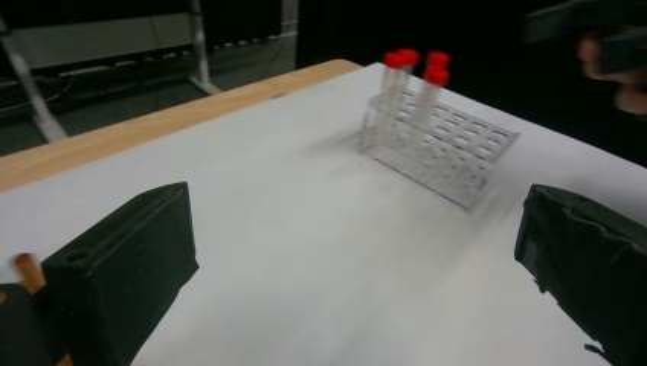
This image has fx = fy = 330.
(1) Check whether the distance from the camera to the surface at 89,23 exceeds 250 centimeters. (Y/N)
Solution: N.
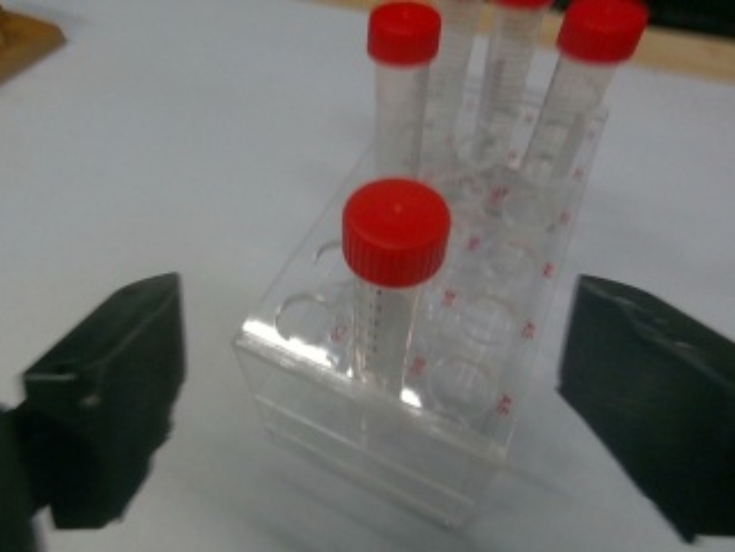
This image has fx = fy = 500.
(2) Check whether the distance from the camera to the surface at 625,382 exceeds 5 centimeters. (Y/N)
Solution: Y.
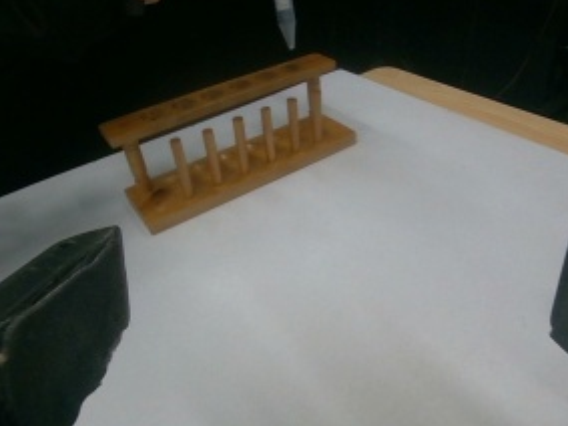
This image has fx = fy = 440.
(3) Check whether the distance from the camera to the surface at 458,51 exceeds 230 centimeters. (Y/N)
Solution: N.
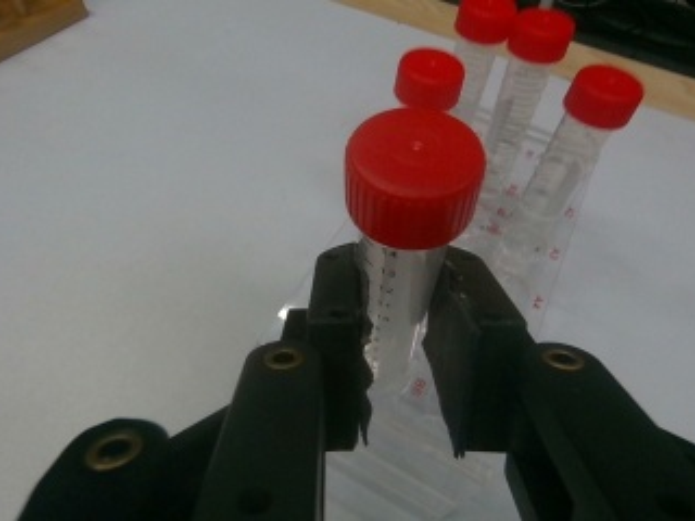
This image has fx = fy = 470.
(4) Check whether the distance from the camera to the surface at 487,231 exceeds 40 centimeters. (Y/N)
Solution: N.
